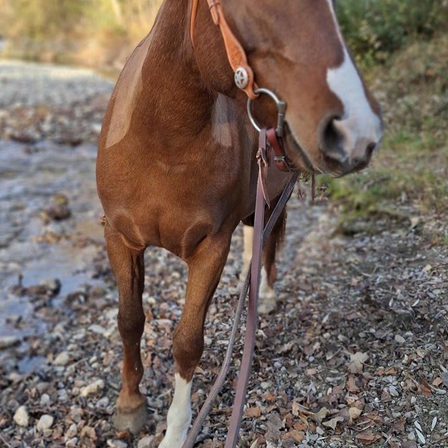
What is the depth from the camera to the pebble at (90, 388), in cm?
355.3
